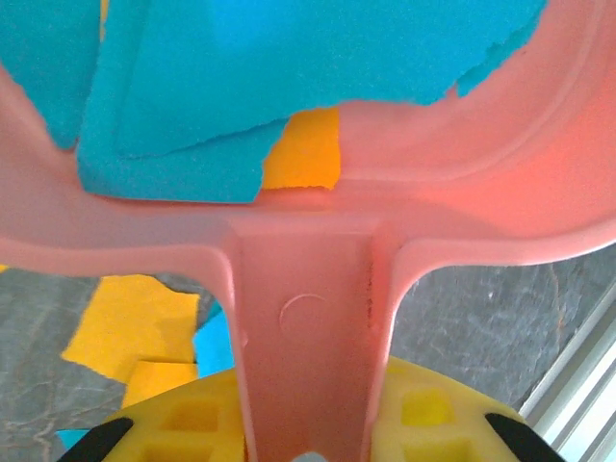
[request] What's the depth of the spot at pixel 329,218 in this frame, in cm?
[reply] 6.4 cm
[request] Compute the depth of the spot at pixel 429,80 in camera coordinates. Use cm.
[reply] 8.1 cm
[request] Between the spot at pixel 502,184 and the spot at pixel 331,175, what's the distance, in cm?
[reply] 3.6 cm
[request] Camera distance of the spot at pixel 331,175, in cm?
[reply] 8.3 cm
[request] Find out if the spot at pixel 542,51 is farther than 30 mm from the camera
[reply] yes
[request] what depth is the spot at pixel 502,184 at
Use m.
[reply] 0.078 m
